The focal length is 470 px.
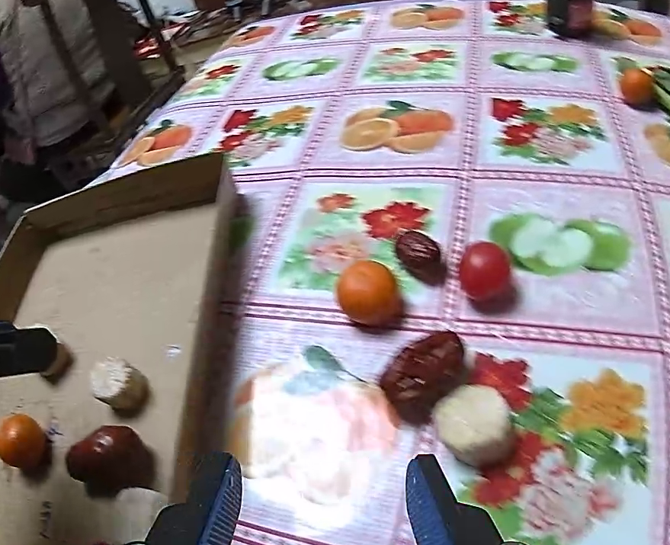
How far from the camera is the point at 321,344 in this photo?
25.1 centimetres

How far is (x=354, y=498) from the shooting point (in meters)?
0.192

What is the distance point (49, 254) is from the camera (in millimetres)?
366

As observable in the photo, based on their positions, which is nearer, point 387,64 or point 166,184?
point 166,184

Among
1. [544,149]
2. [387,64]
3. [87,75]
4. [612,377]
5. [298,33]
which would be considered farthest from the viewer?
[87,75]

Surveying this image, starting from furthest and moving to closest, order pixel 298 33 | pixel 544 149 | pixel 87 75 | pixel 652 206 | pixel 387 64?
pixel 87 75
pixel 298 33
pixel 387 64
pixel 544 149
pixel 652 206

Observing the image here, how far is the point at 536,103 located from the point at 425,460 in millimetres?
341

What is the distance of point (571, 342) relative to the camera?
214mm

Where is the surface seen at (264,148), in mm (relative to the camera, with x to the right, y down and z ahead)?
(-59, -108, 391)

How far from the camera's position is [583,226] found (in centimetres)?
25.8

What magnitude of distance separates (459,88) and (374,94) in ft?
0.251

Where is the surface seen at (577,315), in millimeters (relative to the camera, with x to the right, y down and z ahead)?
(127, 19, 223)

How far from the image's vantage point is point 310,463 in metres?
0.208

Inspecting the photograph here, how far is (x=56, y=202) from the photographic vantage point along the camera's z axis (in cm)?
35.0

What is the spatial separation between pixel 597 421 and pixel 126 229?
13.95 inches

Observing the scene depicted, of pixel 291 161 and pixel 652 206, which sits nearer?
pixel 652 206

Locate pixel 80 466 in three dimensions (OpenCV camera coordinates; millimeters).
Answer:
(-135, 98, 205)

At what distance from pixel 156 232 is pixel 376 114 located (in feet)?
0.671

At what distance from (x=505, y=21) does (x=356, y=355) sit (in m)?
0.452

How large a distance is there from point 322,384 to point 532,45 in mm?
417

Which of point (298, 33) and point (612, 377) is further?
point (298, 33)

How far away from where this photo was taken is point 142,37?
2.288m

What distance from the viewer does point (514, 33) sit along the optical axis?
45.0 cm
